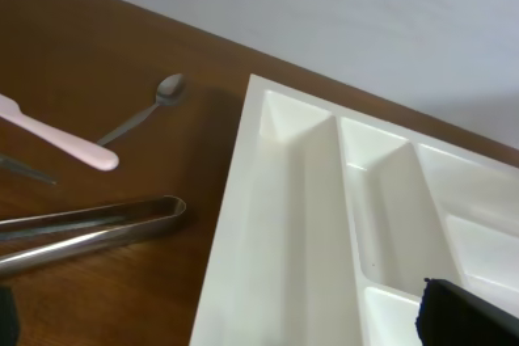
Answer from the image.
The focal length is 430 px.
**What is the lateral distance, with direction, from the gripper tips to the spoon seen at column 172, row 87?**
left by 54mm

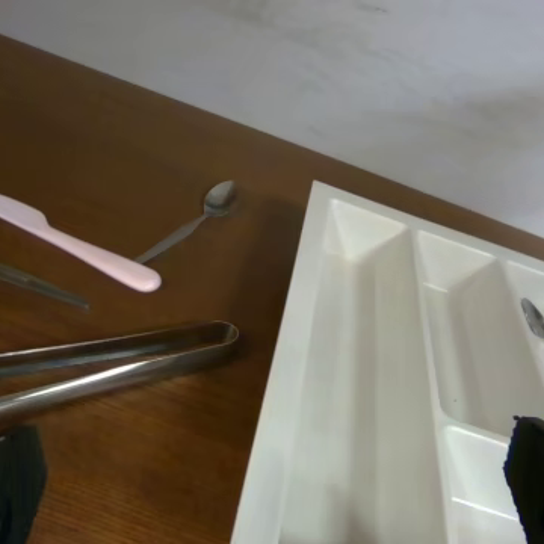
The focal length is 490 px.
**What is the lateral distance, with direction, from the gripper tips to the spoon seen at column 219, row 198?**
left by 56mm

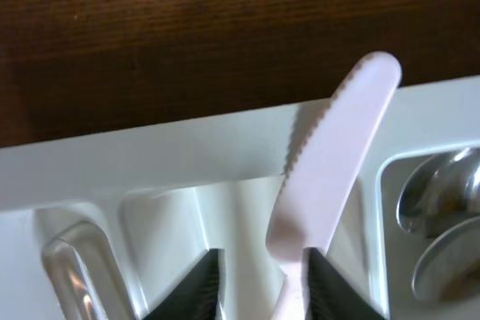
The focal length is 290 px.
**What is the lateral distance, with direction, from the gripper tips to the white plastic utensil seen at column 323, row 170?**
right by 17mm

